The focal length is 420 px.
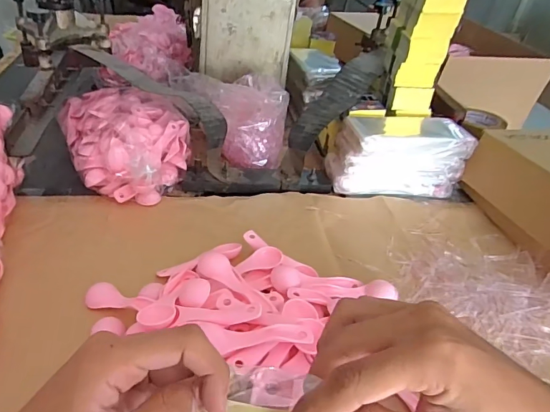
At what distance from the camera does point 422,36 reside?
666mm

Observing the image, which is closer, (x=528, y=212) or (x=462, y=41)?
(x=528, y=212)

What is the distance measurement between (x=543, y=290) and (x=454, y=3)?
407 millimetres

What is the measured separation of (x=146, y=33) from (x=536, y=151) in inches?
35.15

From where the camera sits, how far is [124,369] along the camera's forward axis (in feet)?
0.60

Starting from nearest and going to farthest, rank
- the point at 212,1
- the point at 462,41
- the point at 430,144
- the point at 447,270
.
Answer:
the point at 447,270 → the point at 430,144 → the point at 212,1 → the point at 462,41

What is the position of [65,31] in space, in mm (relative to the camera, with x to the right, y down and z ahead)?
(-378, -312, 740)

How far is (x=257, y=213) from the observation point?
626 mm

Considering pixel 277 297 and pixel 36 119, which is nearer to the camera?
pixel 277 297

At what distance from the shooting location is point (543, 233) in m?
0.60

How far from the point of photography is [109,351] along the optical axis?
182 millimetres

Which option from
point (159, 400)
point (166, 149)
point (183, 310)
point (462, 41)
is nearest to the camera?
point (159, 400)

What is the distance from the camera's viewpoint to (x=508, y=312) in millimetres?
507

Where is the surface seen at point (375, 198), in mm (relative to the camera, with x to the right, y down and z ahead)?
(155, -10, 687)

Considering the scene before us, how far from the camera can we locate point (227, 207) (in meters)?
0.63

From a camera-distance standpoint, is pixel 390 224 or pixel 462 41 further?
pixel 462 41

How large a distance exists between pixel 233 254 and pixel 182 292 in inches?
4.72

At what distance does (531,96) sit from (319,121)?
1.07 m

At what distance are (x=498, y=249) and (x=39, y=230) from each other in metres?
0.63

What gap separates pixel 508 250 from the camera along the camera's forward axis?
0.62 m

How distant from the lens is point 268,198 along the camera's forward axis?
2.160 feet

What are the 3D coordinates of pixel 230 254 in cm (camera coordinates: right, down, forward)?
(-5.8, 6.2, 53.1)

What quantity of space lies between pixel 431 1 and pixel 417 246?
34.6 cm
